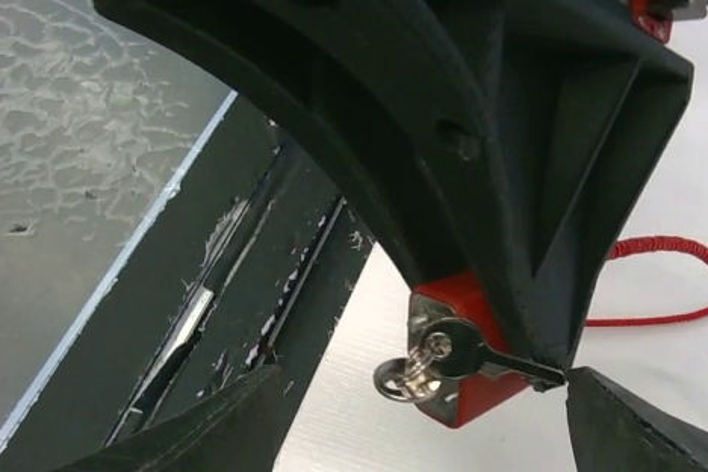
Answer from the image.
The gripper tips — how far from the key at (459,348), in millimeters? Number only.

25

